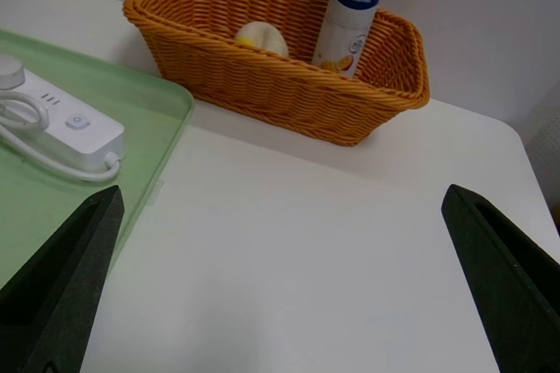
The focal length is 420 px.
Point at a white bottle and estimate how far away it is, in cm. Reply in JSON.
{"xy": [346, 39], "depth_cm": 42.7}
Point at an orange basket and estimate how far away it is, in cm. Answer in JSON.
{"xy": [297, 90], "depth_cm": 39.2}
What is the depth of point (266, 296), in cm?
31.0
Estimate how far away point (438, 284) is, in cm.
35.5
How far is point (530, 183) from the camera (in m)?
0.48
